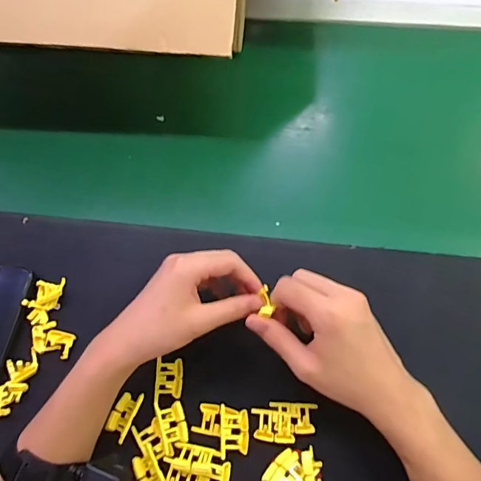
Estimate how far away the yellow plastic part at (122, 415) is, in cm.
39.9
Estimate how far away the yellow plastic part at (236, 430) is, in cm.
39.1
